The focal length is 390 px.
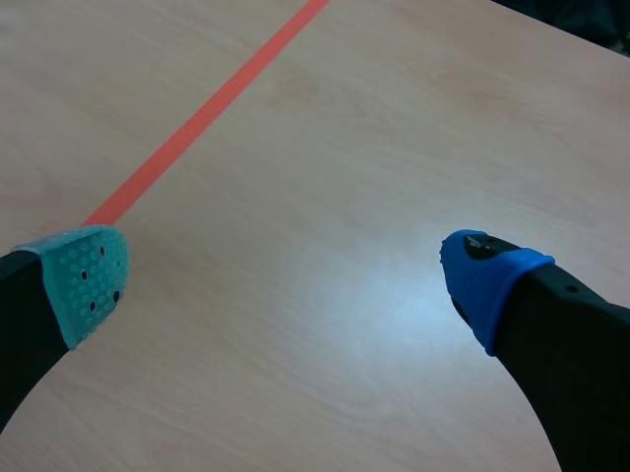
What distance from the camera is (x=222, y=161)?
35.1 cm

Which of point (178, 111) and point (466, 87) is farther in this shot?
point (466, 87)

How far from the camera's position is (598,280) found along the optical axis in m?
0.335

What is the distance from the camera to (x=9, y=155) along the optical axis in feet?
1.078

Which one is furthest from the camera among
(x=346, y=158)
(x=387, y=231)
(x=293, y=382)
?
(x=346, y=158)

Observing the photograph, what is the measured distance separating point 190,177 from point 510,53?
0.409m

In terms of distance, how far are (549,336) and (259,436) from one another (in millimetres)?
229

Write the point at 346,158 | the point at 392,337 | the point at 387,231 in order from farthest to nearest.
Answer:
1. the point at 346,158
2. the point at 387,231
3. the point at 392,337

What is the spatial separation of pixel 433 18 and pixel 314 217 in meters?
0.337

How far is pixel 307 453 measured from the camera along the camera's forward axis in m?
0.252

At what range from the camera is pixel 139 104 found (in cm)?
37.1

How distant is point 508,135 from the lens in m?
0.404

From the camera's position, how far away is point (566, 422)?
72 millimetres

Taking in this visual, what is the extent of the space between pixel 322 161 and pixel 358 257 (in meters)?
0.101

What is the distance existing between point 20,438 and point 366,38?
0.484 meters

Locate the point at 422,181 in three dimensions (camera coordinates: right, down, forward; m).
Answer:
(0.096, -0.050, 0.365)

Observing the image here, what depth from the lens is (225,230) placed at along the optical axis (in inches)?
12.60

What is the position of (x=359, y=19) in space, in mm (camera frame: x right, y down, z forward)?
(48, -264, 469)

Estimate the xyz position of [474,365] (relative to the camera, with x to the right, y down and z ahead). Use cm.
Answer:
(11.7, 10.0, 29.0)

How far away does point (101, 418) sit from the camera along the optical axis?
24.7cm

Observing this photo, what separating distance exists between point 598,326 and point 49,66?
1.591 ft

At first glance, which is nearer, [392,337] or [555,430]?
[555,430]
